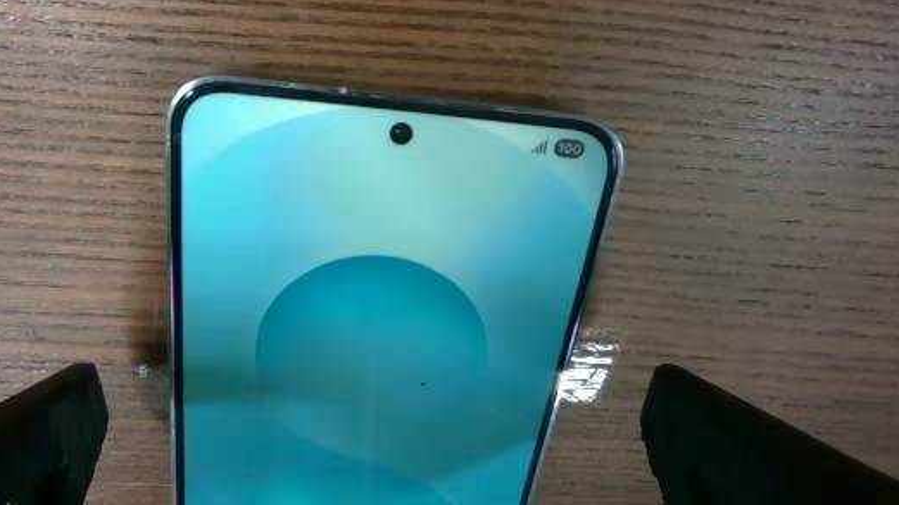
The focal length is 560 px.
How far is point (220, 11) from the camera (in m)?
0.087
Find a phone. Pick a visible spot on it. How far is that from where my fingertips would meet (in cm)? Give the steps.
Where the fingertips would meet: pixel (375, 394), depth ≈ 9.5 cm
Phone: pixel (389, 219), depth ≈ 9.1 cm
Forward = object depth - fingertip depth = 9.1 - 9.5 = -0.4 cm
Right of the fingertips ≈ 0.2 cm
Down from the fingertips ≈ -3.0 cm
Total distance = sqrt(forward^2 + right^2 + down^2) = sqrt((-0.4)^2 + 0.2^2 + (-3.0)^2) = 3.0 cm
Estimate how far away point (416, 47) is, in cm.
9.1
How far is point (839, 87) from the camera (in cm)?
9.7
